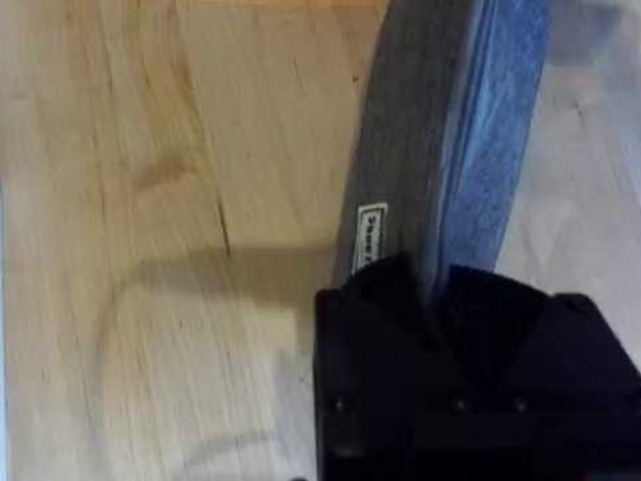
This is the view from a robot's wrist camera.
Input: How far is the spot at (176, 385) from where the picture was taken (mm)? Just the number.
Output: 261
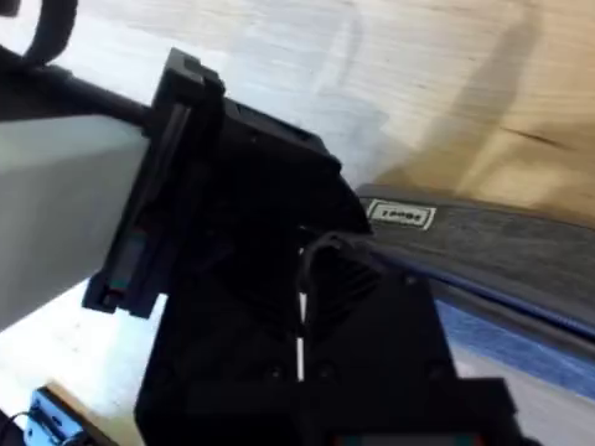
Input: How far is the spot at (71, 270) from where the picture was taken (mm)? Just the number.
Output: 141
